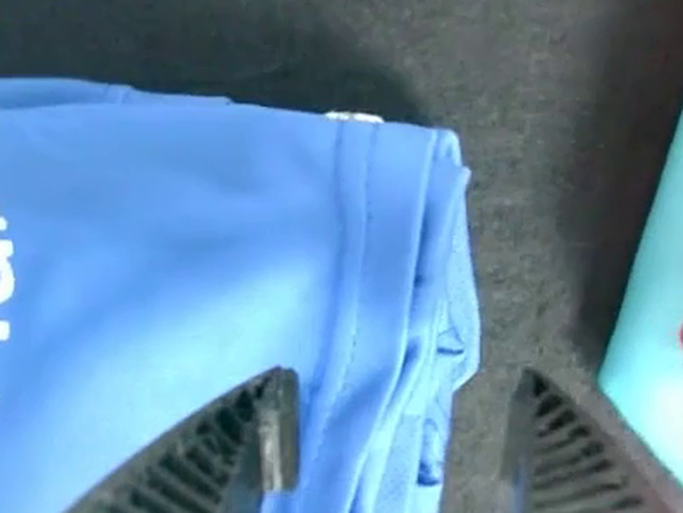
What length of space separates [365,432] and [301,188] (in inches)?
2.10

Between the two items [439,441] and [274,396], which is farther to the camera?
[439,441]

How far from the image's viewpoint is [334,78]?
7.34 inches

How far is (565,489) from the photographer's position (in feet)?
0.327

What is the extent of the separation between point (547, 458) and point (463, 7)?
0.115 m

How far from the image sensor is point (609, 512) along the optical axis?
9.6 cm

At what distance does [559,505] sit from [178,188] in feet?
0.332

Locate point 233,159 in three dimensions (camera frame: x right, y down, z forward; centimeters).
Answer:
(-2.3, -2.0, 16.2)

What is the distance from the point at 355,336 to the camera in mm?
167

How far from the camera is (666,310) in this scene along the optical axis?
178 millimetres

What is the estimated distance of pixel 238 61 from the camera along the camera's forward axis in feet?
0.611

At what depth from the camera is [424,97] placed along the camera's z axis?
18.7 cm

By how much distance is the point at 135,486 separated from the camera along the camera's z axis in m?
0.099

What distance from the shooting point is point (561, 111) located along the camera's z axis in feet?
0.614

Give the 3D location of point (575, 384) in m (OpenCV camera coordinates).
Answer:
(0.059, 0.033, 0.200)

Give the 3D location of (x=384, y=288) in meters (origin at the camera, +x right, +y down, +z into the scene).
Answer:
(0.009, 0.007, 0.165)

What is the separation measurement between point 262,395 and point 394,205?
54 millimetres

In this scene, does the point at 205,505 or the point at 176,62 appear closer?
the point at 205,505

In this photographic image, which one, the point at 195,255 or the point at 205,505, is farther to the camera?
the point at 195,255

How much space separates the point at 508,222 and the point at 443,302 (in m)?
0.035

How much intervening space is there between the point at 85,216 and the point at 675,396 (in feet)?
0.442
